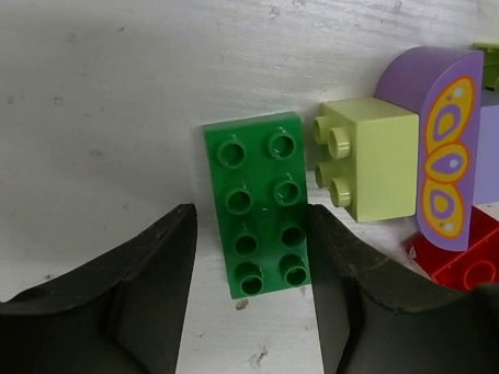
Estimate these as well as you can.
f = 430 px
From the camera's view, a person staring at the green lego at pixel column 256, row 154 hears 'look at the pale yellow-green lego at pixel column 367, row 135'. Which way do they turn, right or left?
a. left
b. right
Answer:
b
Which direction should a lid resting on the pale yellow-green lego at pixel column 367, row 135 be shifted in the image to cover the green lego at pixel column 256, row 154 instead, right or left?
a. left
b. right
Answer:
a
